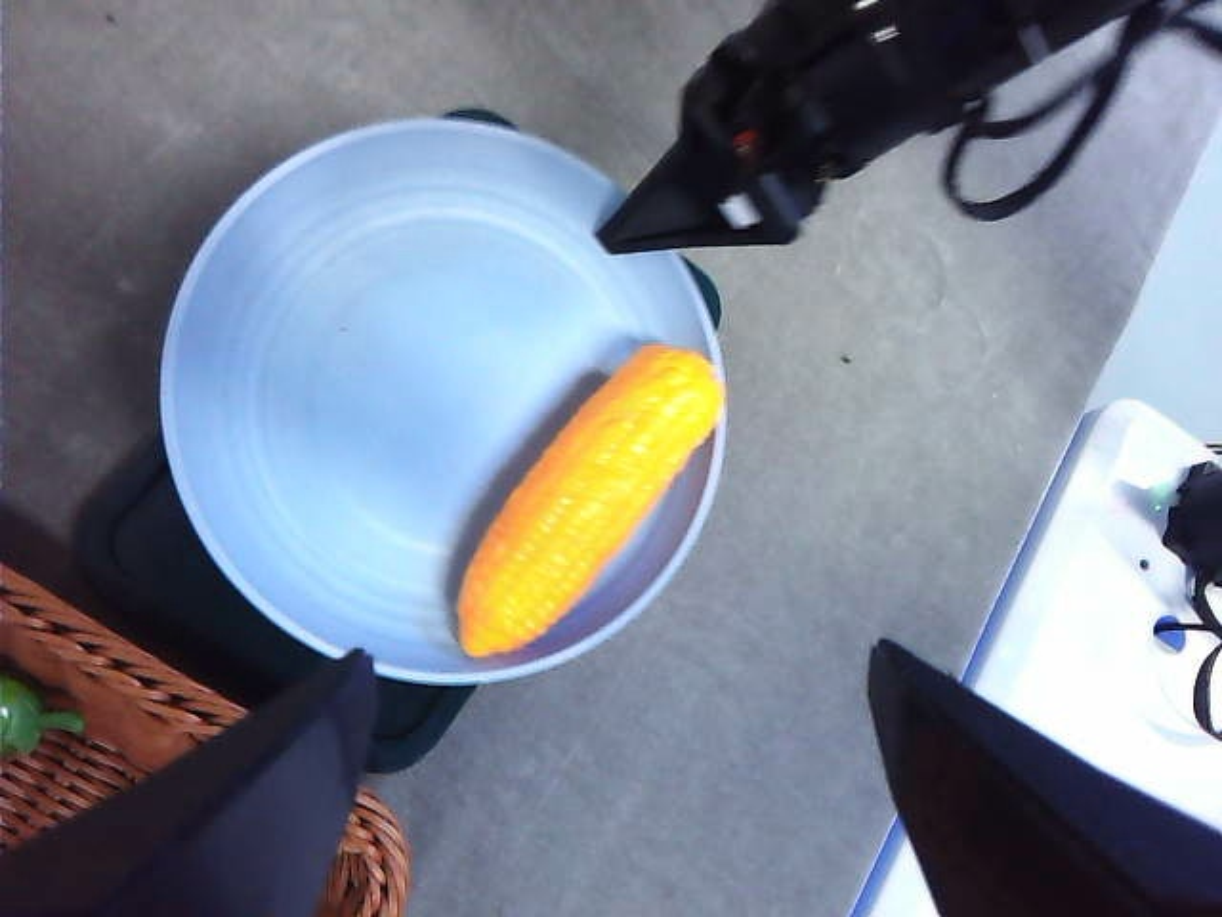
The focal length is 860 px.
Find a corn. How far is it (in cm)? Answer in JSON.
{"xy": [589, 493], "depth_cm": 34.0}
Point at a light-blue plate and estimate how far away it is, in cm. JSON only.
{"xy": [365, 365], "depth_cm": 36.7}
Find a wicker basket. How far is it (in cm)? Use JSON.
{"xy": [77, 767], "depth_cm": 31.8}
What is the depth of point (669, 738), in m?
0.384
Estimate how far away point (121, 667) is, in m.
0.286
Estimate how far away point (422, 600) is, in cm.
35.3
